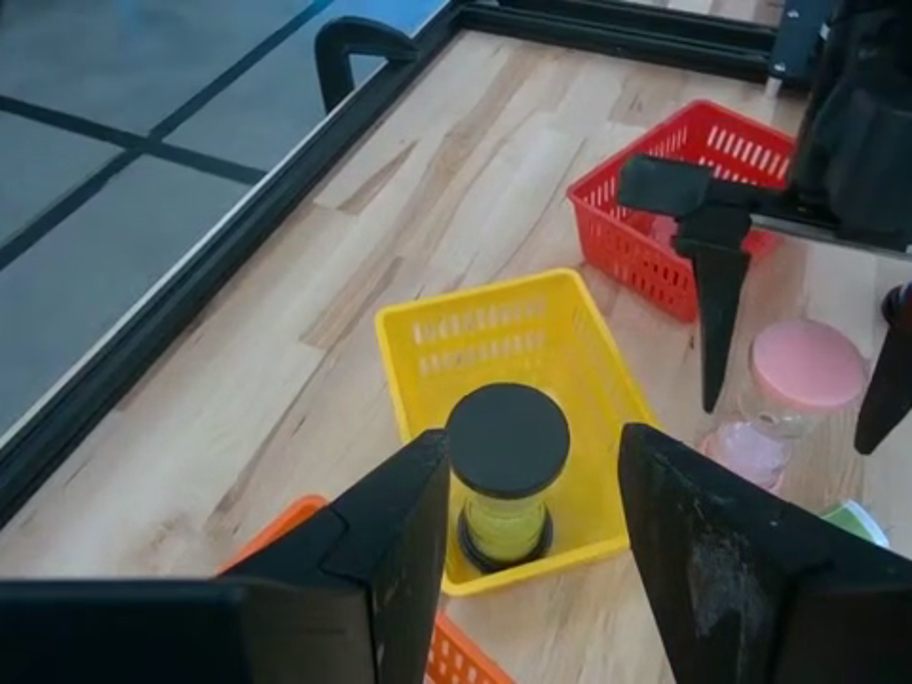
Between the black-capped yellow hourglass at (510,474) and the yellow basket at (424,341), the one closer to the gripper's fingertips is the black-capped yellow hourglass.
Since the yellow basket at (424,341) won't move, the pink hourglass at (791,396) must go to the left in the image to meet it.
